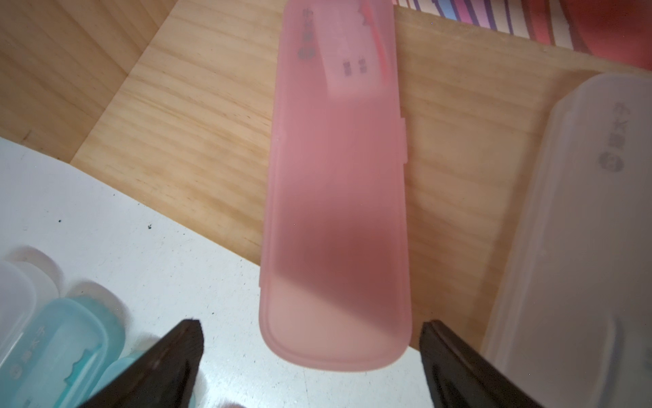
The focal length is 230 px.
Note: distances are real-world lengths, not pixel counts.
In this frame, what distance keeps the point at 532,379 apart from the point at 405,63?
0.17 meters

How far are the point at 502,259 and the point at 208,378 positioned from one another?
221 millimetres

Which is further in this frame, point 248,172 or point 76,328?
point 76,328

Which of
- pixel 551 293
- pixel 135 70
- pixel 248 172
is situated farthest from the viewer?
pixel 135 70

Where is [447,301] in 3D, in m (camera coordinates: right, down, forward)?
(0.070, 0.048, 0.120)

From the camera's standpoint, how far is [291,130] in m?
0.14

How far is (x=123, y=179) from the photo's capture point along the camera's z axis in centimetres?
15.6

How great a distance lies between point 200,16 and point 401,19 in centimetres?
15.5

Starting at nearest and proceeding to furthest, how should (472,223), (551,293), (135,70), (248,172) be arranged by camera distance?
1. (551,293)
2. (472,223)
3. (248,172)
4. (135,70)

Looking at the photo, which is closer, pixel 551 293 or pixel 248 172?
pixel 551 293

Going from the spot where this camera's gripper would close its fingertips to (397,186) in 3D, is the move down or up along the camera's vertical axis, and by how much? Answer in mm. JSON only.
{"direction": "up", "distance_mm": 59}

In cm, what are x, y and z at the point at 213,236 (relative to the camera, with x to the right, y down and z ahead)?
(-6.3, 1.9, 14.3)

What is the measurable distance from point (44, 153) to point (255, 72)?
14.9 centimetres

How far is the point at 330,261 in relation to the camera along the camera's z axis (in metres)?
0.12

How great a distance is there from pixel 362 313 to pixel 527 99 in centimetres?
16.0

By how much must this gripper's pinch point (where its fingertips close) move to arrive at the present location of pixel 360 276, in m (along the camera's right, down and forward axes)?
(0.022, -0.017, 0.018)

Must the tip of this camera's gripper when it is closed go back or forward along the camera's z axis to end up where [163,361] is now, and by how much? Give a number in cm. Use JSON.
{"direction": "back", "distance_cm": 2.1}

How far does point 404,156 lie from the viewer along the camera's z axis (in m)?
0.14

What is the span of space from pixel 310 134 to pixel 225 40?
0.11 meters

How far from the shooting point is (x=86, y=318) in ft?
0.62

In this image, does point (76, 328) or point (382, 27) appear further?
point (76, 328)

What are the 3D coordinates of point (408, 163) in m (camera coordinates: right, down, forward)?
(0.058, -0.023, 0.141)

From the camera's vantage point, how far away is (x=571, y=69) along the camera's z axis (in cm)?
14.4

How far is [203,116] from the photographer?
0.16m

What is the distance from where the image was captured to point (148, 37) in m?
0.18

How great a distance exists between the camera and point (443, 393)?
81 millimetres

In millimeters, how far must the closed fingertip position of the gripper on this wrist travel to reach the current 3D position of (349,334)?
22
